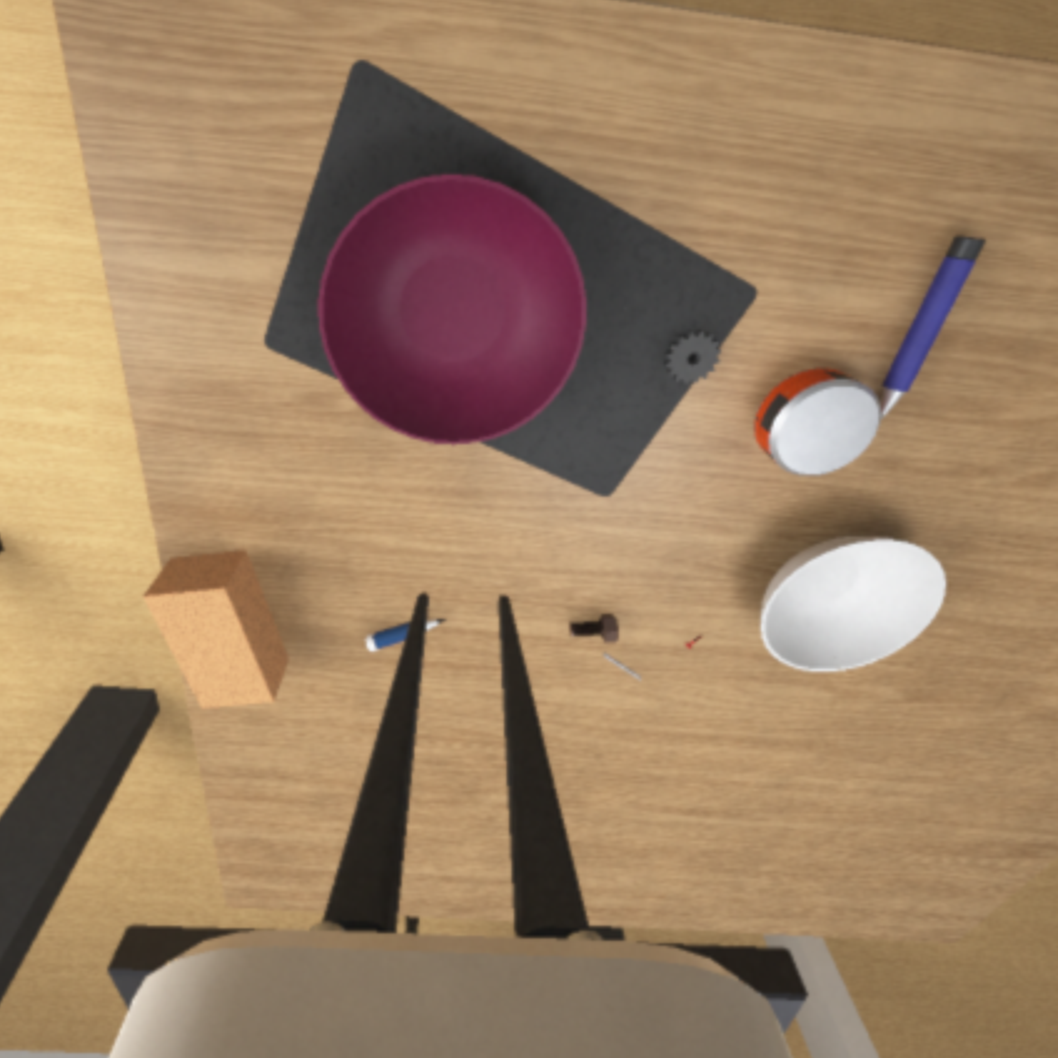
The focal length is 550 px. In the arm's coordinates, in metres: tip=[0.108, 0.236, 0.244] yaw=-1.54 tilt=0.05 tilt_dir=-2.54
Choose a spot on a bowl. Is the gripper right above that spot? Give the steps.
Bowl: at (452, 310)
Spot straight below the gripper: (459, 329)
Offset right in the picture: about -0.006 m
Offset up in the picture: about 0.014 m
Picture right, in the arm's axes = (cos(yaw), sin(yaw)) = (cos(-1.54), sin(-1.54)) = (0.031, -1.000)
Picture up, in the arm's axes = (-sin(yaw), cos(yaw)) = (1.000, 0.031)
Move = offset right * picture right + offset up * picture up = -0.006 * (0.031, -1.000) + 0.014 * (1.000, 0.031) = (0.014, 0.006) m
Goal = tip + move = (0.108, 0.236) + (0.014, 0.006) = (0.122, 0.242) m
Distance to move = sqrt(0.014^2 + 0.006^2) = 0.015 m
Lined up (within 0.02 m)? 0.015 < 0.02, so yes
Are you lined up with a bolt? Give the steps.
Bolt: at (597, 627)
Spot straight below the gripper: (459, 329)
Offset right in the picture: about 0.147 m
Offset up in the picture: about -0.302 m
Picture right, in the arm's axes = (cos(yaw), sin(yaw)) = (cos(-1.54), sin(-1.54)) = (0.031, -1.000)
Picture up, in the arm's axes = (-sin(yaw), cos(yaw)) = (1.000, 0.031)
Move = offset right * picture right + offset up * picture up = 0.147 * (0.031, -1.000) + (-0.302) * (1.000, 0.031) = (-0.297, -0.156) m
Goal = tip + move = (0.108, 0.236) + (-0.297, -0.156) = (-0.189, 0.080) m
Distance to move = sqrt((-0.297)^2 + (-0.156)^2) = 0.335 m
Lined up (within 0.02 m)? 0.335 >= 0.02, so no
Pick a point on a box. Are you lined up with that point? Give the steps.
Box: at (218, 627)
Spot straight below the gripper: (459, 329)
Offset right in the picture: about -0.218 m
Offset up in the picture: about -0.265 m
Picture right, in the arm's axes = (cos(yaw), sin(yaw)) = (cos(-1.54), sin(-1.54)) = (0.031, -1.000)
Picture up, in the arm's axes = (-sin(yaw), cos(yaw)) = (1.000, 0.031)
Move = offset right * picture right + offset up * picture up = -0.218 * (0.031, -1.000) + (-0.265) * (1.000, 0.031) = (-0.272, 0.210) m
Goal = tip + move = (0.108, 0.236) + (-0.272, 0.210) = (-0.164, 0.446) m
Distance to move = sqrt((-0.272)^2 + 0.210^2) = 0.344 m
Lined up (within 0.02 m)? 0.344 >= 0.02, so no
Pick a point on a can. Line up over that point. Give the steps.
Can: at (817, 420)
Spot straight below the gripper: (459, 329)
Offset right in the picture: about 0.281 m
Offset up in the picture: about -0.059 m
Picture right, in the arm's axes = (cos(yaw), sin(yaw)) = (cos(-1.54), sin(-1.54)) = (0.031, -1.000)
Picture up, in the arm's axes = (-sin(yaw), cos(yaw)) = (1.000, 0.031)
Move = offset right * picture right + offset up * picture up = 0.281 * (0.031, -1.000) + (-0.059) * (1.000, 0.031) = (-0.050, -0.283) m
Goal = tip + move = (0.108, 0.236) + (-0.050, -0.283) = (0.058, -0.047) m
Distance to move = sqrt((-0.050)^2 + (-0.283)^2) = 0.287 m
Lined up to begin with (within 0.02 m)? 0.287 >= 0.02, so no
